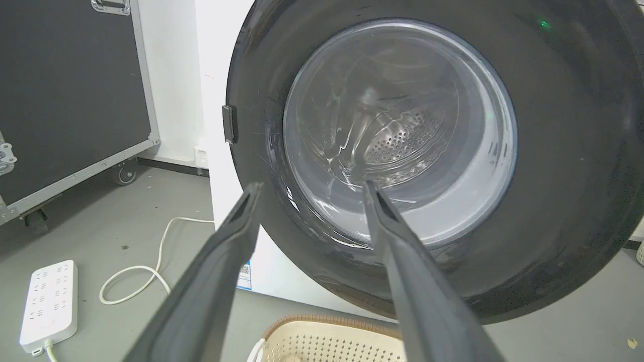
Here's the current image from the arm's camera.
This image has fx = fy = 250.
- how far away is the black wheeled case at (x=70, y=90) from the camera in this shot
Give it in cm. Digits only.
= 75.1
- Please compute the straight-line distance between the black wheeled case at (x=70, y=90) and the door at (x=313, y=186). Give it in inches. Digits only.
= 35.0
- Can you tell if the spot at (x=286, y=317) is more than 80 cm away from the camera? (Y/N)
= N
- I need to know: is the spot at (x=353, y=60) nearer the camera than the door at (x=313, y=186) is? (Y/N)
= Y
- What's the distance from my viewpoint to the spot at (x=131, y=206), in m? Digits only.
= 0.953
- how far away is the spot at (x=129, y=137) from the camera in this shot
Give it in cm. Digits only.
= 99.4
